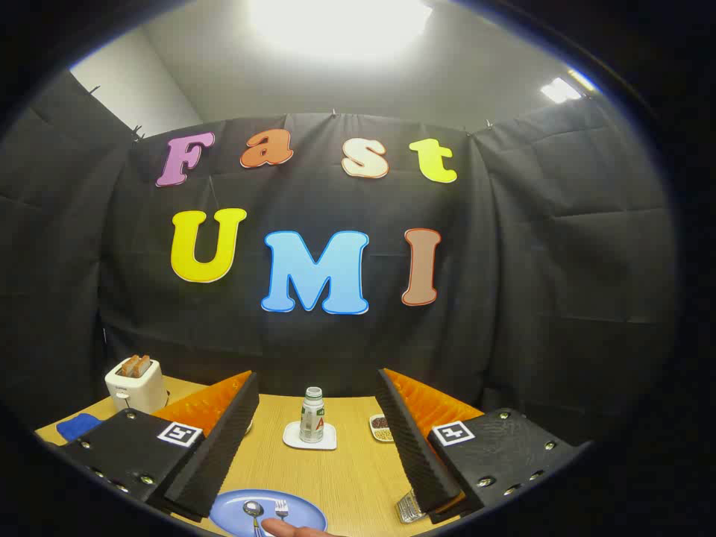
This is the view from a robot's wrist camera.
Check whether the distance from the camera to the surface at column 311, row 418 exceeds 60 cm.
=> No.
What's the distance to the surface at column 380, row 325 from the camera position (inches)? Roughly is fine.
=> 21
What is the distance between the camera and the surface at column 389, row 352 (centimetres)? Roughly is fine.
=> 54
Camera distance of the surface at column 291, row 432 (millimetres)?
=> 316
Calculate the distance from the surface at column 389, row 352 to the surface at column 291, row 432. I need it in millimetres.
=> 303
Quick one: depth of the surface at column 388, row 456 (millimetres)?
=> 267
